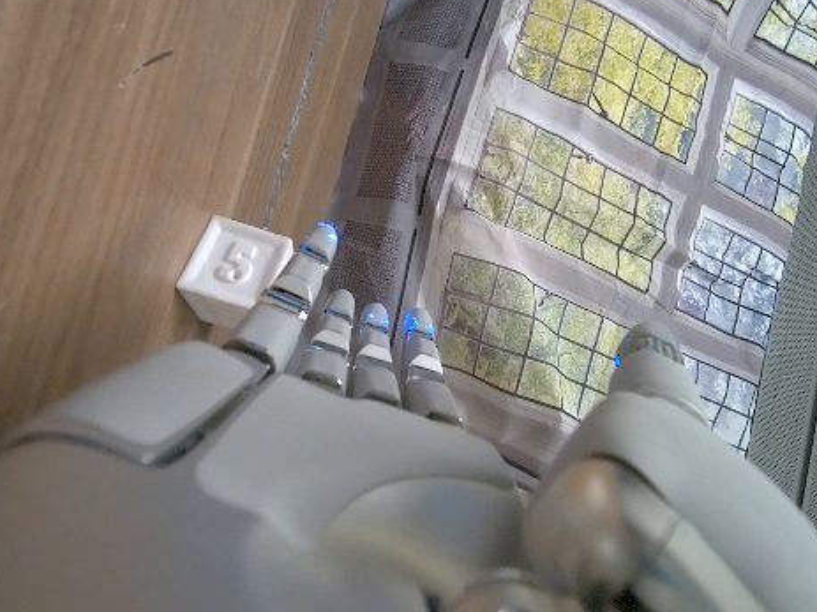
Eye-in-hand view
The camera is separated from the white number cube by 251 millimeters.
